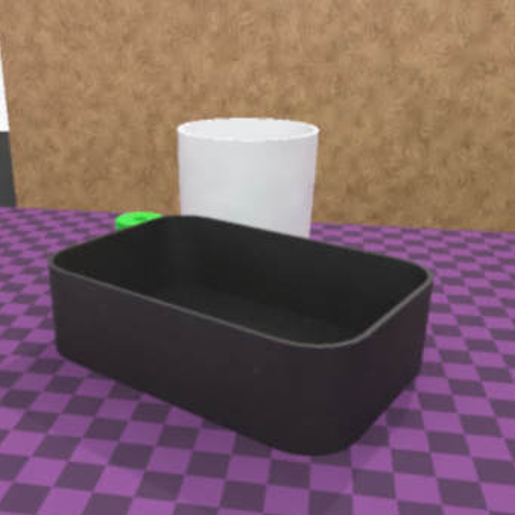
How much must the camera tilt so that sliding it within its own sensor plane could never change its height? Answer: 70 degrees
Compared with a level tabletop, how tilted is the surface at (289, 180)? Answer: 89 degrees
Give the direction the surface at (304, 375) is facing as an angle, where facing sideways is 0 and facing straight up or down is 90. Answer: 0 degrees
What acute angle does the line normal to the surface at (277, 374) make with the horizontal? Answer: 0 degrees
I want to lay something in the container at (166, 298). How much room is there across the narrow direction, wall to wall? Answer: 11.1cm
